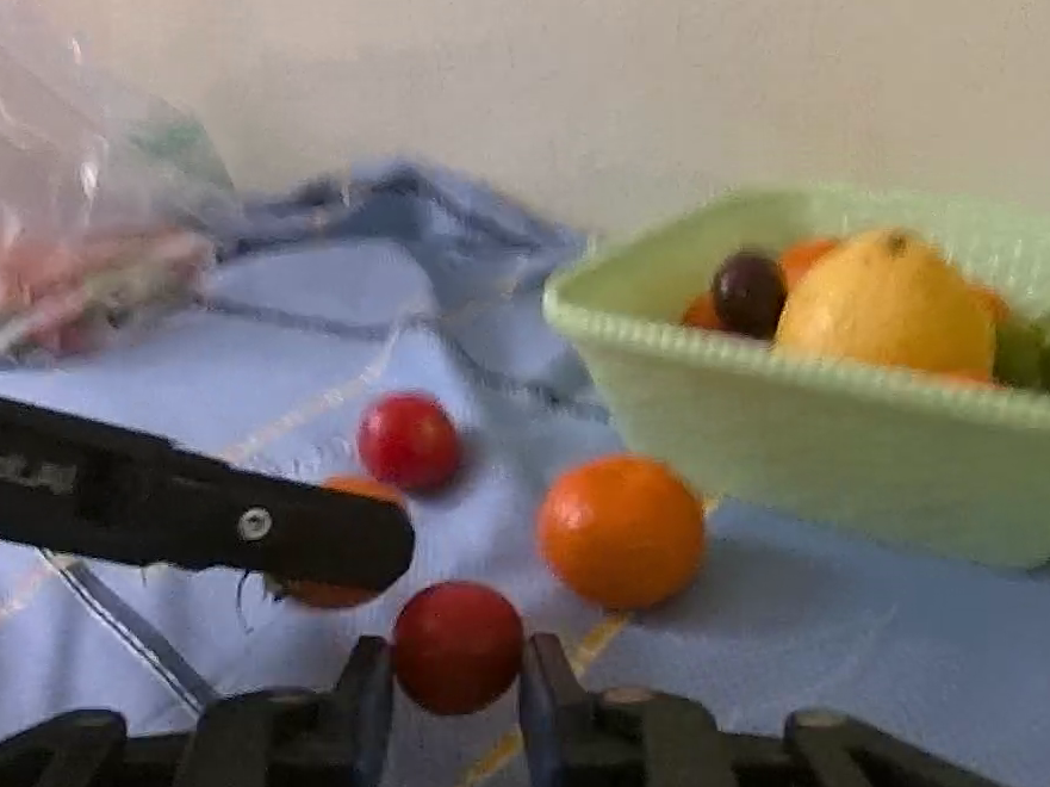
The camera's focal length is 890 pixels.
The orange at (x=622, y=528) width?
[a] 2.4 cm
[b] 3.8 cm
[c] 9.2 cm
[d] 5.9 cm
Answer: b
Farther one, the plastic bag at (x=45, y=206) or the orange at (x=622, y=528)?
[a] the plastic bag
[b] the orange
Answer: a
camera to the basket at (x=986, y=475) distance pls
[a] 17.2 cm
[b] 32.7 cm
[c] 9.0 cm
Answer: a
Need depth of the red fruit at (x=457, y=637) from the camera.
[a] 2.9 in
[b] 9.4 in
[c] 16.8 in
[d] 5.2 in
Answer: d
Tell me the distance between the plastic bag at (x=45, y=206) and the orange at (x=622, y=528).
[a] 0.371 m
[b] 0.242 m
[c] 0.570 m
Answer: a
